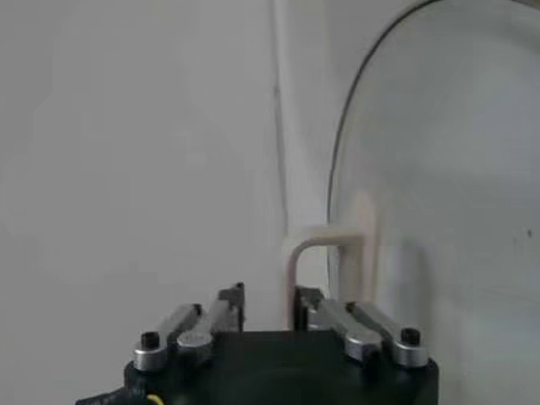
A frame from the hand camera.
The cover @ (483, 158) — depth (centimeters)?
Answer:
Around 16.3 centimeters.
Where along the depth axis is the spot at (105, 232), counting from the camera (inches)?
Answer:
Around 19.5 inches.
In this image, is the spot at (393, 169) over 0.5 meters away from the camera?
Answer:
No.
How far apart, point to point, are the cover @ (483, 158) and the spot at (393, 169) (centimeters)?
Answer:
Around 7.2 centimeters.
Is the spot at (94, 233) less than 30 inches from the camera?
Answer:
Yes.
